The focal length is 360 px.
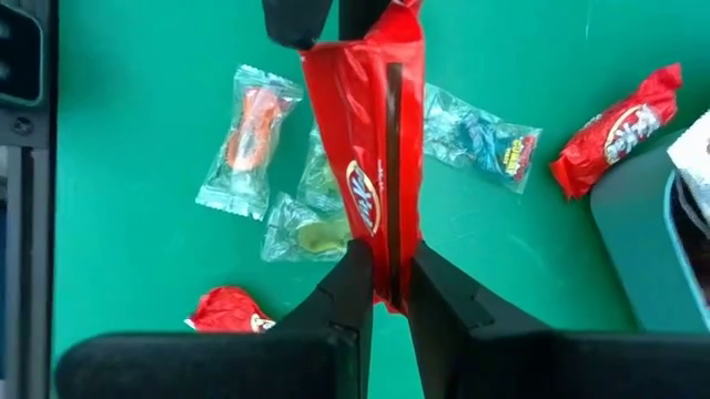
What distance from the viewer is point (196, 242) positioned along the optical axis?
196 mm

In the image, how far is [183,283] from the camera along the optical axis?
0.196m

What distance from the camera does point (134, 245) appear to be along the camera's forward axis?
19.3 centimetres

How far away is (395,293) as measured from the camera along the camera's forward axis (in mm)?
97

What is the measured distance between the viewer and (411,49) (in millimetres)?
77

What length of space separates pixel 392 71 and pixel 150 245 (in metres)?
0.174

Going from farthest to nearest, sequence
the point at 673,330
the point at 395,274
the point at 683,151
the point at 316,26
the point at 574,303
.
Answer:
the point at 574,303, the point at 673,330, the point at 683,151, the point at 395,274, the point at 316,26

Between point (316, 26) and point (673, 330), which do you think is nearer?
point (316, 26)

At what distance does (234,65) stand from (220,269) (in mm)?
112

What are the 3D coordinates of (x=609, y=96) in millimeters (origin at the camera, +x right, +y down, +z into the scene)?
(155, -62, 216)

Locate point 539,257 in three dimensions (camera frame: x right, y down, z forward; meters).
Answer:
(0.112, 0.035, 0.214)

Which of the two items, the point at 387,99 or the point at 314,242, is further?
the point at 314,242

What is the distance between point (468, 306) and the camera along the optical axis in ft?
0.212

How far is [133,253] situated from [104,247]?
1.5 cm

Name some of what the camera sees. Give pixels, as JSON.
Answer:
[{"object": "orange-filled clear wrapper", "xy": [245, 137]}]

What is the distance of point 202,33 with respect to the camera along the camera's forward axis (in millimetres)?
193

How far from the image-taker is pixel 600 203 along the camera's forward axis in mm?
202
